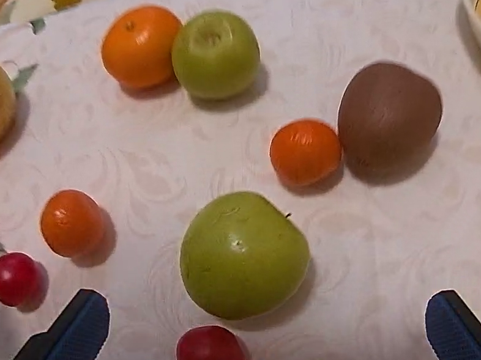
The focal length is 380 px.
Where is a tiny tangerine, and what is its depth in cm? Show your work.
Pixel: (305, 151)
Opposite edges: (271, 164), (339, 141)
Size in pixels = √((339 - 271)² + (164 - 141)²) = 72 px
Real size ≈ 3.5 cm
Depth = focal length · real size / size in pixels = 380 · 3.5 / 72 = 18.5 cm
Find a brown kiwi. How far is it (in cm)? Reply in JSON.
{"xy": [388, 119], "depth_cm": 17.1}
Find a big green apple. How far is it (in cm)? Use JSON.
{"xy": [245, 255], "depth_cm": 14.2}
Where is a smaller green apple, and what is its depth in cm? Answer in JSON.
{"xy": [214, 54], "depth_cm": 19.4}
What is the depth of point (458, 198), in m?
0.187
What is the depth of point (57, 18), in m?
0.300
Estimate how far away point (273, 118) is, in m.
0.220
